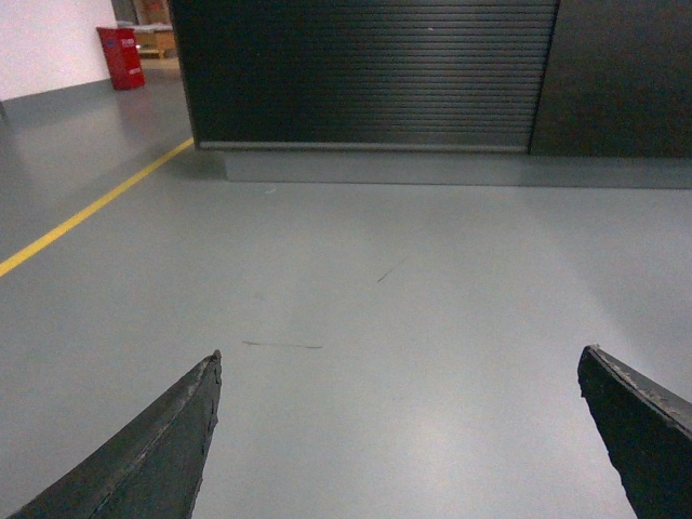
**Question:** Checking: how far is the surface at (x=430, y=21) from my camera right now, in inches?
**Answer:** approx. 58.5 in

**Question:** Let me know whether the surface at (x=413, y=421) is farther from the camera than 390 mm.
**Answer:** yep

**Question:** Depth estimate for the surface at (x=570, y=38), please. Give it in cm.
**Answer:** approx. 146.9 cm

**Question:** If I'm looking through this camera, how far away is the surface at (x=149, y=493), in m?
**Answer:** approx. 0.072 m

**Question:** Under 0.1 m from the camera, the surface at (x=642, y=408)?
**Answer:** yep

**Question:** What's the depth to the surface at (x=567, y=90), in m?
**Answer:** approx. 1.551 m

